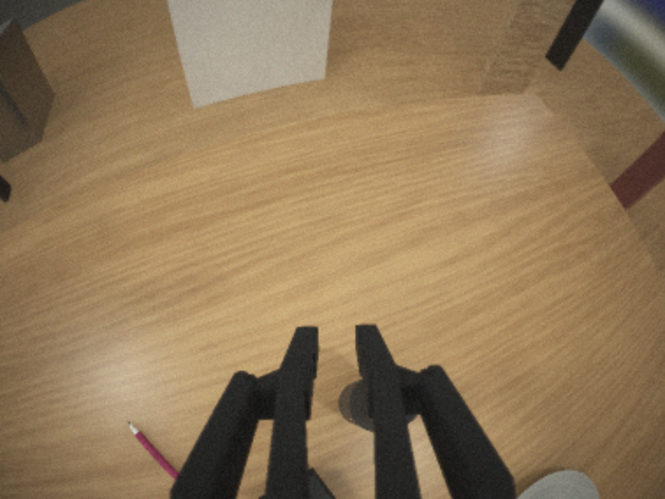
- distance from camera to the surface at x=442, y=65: 180.7 cm
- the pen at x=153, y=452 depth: 26.3 cm
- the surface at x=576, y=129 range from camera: 173.3 cm
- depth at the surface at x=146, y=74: 157.6 cm
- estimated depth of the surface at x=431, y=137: 49.4 cm
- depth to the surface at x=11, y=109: 104.4 cm
